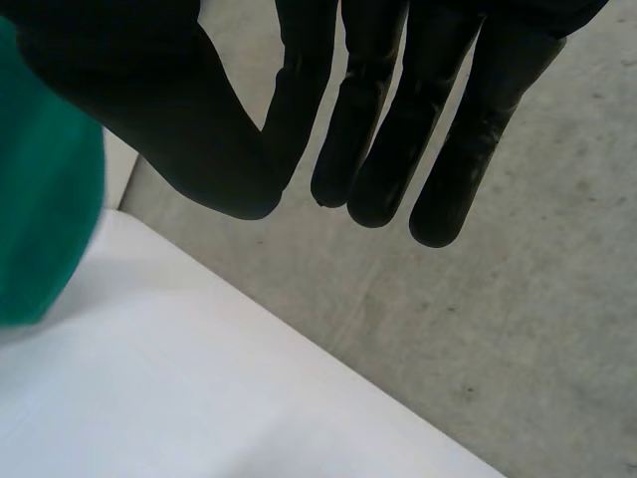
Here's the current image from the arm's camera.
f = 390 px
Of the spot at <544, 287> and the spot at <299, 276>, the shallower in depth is the spot at <544, 287>.
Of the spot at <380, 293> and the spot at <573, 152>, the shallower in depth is the spot at <573, 152>.
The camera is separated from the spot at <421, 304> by 0.603 m.
